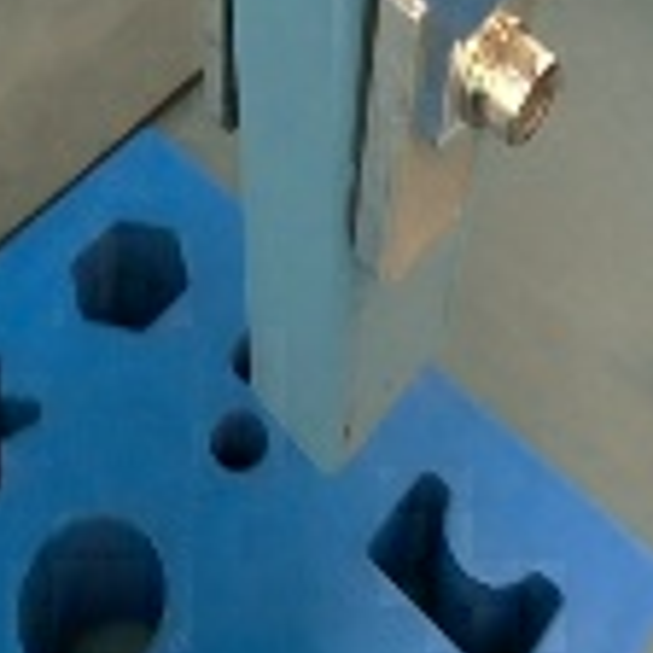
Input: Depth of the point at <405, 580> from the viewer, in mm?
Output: 306 mm
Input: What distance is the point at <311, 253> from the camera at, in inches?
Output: 6.4 in
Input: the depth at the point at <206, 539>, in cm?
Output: 27.0 cm
